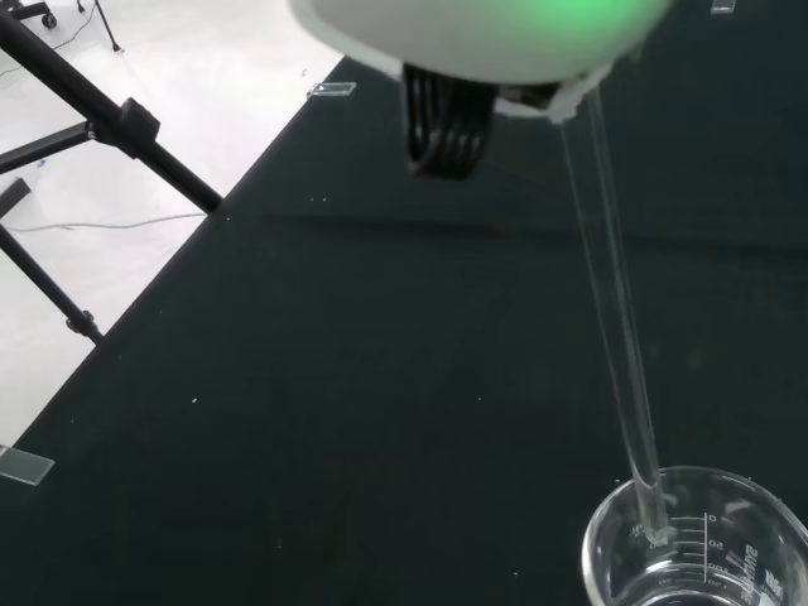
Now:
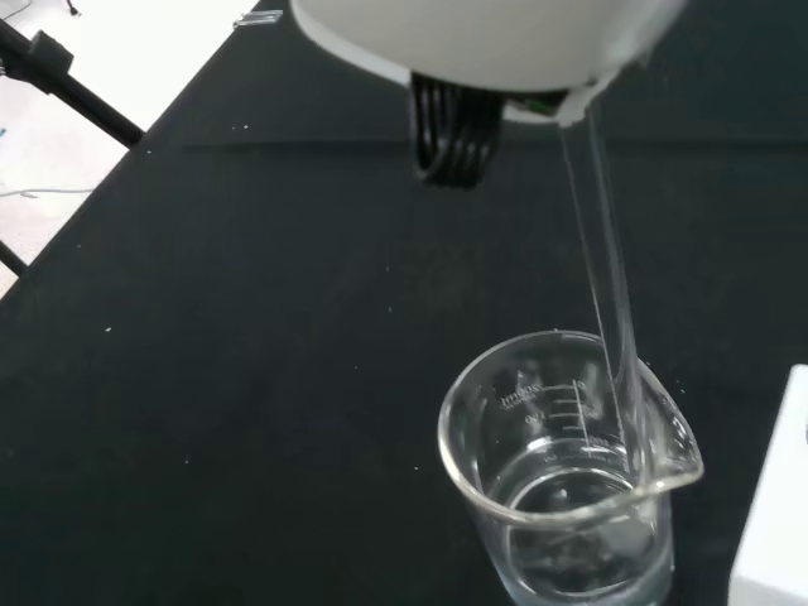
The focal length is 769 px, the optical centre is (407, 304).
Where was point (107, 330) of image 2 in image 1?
[193, 401]
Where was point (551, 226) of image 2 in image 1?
[640, 325]
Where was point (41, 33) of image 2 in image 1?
[131, 100]
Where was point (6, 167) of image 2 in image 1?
[46, 199]
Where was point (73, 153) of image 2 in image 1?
[113, 188]
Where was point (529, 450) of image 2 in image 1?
[649, 571]
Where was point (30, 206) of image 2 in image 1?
[67, 239]
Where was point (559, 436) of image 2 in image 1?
[679, 560]
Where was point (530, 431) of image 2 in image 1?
[653, 554]
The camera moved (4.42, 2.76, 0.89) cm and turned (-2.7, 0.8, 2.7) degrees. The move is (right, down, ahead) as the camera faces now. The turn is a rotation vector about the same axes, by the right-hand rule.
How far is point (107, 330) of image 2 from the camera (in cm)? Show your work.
Match in image 1: (193, 401)
Lens distortion: small
With the camera's turn undone = (193, 401) rotated by (2.7, -0.8, -2.7) degrees = (186, 375)
Disparity in x = 186 − 107 = 79 px
Pixels from centre = 186 − 407 = -221 px
Depth = (focal length × move right − pixels from centre × move ahead) / disparity = (769 × 4.42 − (-221) × 0.89) / 79 = (3398.98 − (-196.69)) / 79 = 3595.67 / 79 = 45.5 cm
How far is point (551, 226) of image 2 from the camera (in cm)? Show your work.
Match in image 1: (640, 325)
Lens distortion: small
With the camera's turn undone = (640, 325) rotated by (2.7, -0.8, -2.7) degrees = (628, 278)
Disparity in x = 628 − 551 = 77 px
Pixels from centre = 628 − 407 = 221 px
Depth = (focal length × move right − pixels from centre × move ahead) / disparity = (769 × 4.42 − 221 × 0.89) / 77 = (3398.98 − 196.69) / 77 = 3202.29 / 77 = 41.6 cm
